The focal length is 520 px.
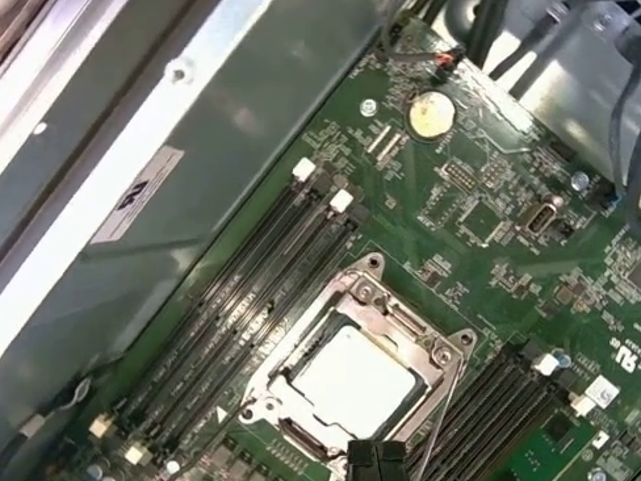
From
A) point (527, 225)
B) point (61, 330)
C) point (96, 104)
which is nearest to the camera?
point (96, 104)

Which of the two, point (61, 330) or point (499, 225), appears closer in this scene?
point (61, 330)

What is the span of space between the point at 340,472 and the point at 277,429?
0.120 feet

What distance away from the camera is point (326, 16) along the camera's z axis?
0.16 metres

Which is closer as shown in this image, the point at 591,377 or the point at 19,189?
the point at 19,189

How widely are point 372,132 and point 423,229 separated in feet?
0.16

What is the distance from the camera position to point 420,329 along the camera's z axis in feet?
0.76

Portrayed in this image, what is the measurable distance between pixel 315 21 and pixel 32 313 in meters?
0.11

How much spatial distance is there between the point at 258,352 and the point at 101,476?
9.8 cm

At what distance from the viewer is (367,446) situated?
148mm

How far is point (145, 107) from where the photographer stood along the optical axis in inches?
3.59

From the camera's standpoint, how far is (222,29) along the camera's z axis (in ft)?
0.29

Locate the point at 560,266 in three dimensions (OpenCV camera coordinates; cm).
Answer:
(11.0, 1.2, 23.4)

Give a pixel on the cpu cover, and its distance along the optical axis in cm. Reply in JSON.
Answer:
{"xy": [401, 322], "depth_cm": 23.4}

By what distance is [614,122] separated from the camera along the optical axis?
23.9cm

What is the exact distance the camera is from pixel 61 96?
0.09 metres

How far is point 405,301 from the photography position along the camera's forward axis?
0.24m

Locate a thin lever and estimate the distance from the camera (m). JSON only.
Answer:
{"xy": [444, 408], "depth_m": 0.238}

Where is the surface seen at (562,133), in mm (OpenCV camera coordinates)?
(115, -51, 243)

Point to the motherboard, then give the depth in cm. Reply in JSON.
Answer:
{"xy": [505, 231], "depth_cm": 23.5}
